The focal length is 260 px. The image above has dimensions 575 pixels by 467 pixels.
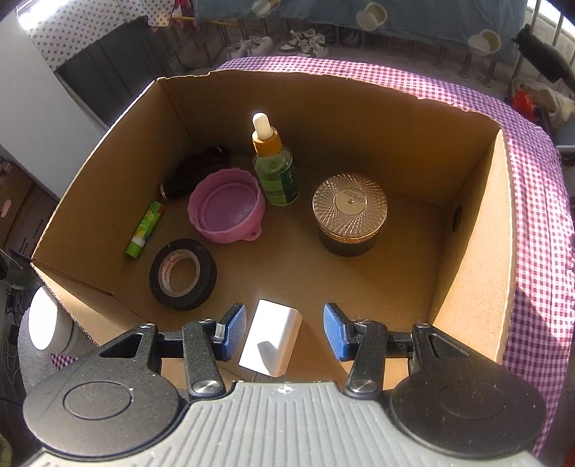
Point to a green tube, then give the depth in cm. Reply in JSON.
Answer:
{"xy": [143, 230], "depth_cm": 24.8}

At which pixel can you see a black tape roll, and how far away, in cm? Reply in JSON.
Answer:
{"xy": [183, 274], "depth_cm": 22.7}

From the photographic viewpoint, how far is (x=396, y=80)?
304mm

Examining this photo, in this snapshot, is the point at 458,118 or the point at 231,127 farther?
the point at 231,127

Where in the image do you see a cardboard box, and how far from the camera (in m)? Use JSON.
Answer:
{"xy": [474, 251], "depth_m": 0.134}

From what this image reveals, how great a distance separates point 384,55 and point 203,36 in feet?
3.535

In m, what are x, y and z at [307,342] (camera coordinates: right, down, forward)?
(0.016, 0.072, 0.193)

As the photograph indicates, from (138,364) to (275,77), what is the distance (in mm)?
192

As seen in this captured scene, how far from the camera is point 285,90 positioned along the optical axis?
17.7 cm

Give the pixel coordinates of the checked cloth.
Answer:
(539, 223)

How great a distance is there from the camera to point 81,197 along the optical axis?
17.7 centimetres

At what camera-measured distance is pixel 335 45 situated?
3.631 ft

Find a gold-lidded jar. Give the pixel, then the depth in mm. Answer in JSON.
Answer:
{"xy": [348, 212], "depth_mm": 183}

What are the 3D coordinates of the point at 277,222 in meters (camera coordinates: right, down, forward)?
(-0.007, -0.021, 0.236)

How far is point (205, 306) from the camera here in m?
0.215

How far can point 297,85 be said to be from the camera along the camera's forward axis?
0.169 m

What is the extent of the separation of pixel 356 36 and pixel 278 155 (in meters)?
1.358

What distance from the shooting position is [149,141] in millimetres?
227

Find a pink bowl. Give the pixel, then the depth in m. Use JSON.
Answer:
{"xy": [226, 206], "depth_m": 0.246}

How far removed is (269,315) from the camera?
0.135 m

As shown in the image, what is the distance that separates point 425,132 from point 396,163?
1.68 inches

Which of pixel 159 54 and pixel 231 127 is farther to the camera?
pixel 159 54

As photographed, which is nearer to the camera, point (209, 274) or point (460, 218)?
point (460, 218)
